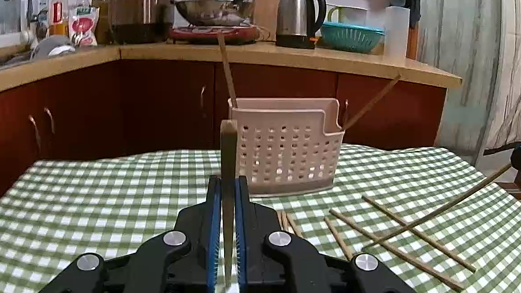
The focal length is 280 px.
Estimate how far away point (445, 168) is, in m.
0.493
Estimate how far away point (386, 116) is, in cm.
73.4
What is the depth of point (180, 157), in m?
0.559
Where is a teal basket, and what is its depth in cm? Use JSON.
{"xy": [341, 36], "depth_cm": 97.2}
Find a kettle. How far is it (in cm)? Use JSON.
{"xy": [296, 24], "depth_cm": 92.2}
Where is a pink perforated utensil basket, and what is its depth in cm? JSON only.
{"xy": [289, 139], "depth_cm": 40.1}
